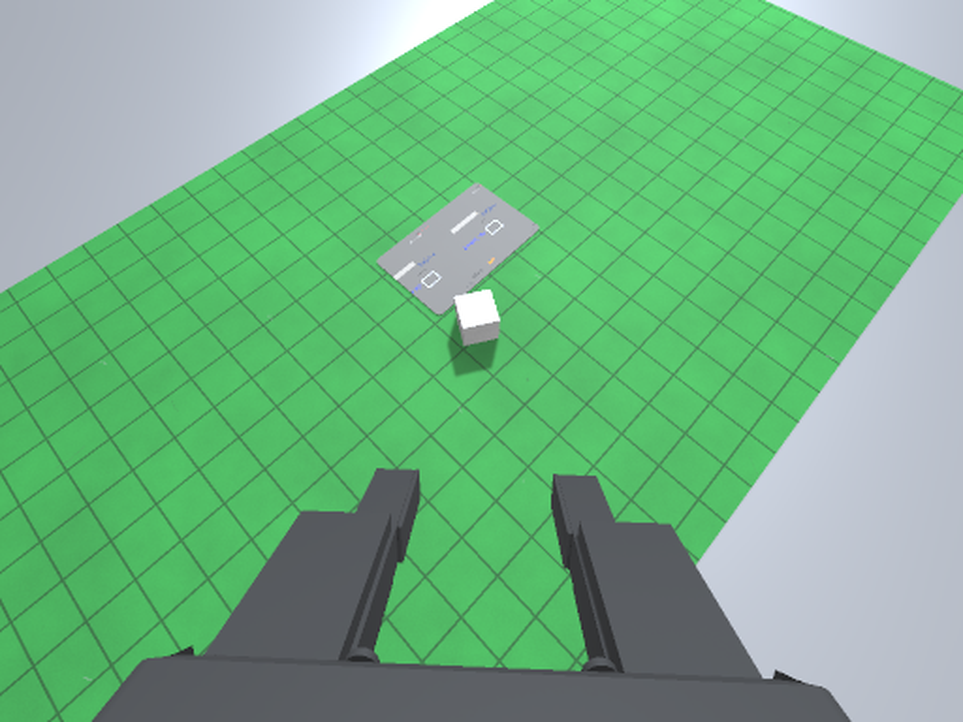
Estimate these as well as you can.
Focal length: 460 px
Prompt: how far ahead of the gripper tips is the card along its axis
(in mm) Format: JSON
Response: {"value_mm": 152}

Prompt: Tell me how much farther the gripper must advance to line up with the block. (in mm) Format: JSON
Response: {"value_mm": 100}

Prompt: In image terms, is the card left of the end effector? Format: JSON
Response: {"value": true}

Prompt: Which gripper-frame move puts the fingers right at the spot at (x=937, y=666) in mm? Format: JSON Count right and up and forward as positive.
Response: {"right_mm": 183, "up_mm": -92, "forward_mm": 21}

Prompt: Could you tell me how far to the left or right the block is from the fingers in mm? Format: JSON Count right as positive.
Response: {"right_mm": -6}

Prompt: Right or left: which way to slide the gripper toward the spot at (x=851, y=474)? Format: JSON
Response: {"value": "right"}

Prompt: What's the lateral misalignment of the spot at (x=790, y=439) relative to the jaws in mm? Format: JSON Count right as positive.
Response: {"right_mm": 148}

